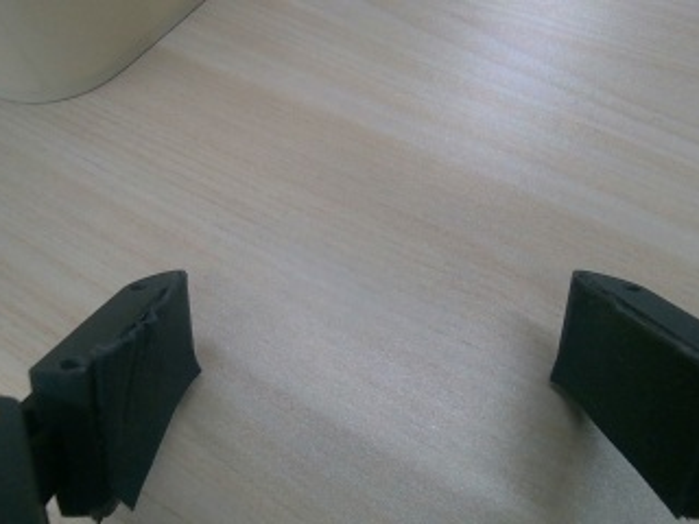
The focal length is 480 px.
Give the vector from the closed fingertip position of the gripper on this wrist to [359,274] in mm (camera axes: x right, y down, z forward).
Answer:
(-2, -4, 2)

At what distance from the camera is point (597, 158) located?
135 millimetres

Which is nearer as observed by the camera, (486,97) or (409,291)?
(409,291)

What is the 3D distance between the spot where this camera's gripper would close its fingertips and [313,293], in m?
0.013

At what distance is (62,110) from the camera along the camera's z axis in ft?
0.446

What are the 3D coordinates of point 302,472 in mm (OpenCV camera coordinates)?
(-9, 41, 93)

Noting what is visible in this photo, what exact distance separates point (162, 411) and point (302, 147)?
82mm

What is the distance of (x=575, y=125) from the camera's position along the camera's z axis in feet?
0.460

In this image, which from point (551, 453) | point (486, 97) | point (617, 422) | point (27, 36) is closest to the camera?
point (617, 422)

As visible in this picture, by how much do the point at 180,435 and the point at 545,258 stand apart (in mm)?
93

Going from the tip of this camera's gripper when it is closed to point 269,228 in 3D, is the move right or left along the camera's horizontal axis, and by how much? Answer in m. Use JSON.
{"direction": "left", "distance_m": 0.025}

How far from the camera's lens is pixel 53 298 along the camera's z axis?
0.354ft

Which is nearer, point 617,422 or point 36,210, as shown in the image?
point 617,422

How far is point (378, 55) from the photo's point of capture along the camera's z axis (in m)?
0.152

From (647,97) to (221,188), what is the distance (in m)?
0.130

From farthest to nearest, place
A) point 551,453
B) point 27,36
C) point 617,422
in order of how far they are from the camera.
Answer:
point 27,36 > point 551,453 > point 617,422

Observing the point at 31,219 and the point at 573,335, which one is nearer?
the point at 573,335

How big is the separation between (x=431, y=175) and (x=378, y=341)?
0.162 feet

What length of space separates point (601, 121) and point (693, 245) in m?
0.044

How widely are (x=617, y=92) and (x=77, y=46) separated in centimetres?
15.8

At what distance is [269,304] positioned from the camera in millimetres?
110

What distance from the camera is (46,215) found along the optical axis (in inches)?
4.68

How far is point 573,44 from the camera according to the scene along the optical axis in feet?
0.517

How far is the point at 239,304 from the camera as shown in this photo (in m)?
0.109

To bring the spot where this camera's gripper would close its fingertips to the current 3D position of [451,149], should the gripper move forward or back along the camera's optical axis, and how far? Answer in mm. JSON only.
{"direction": "forward", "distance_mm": 21}

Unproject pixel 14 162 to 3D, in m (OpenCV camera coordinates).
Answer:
(-0.092, -0.027, 0.126)

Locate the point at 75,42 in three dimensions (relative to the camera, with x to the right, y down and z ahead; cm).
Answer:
(-7.5, -6.0, 12.6)
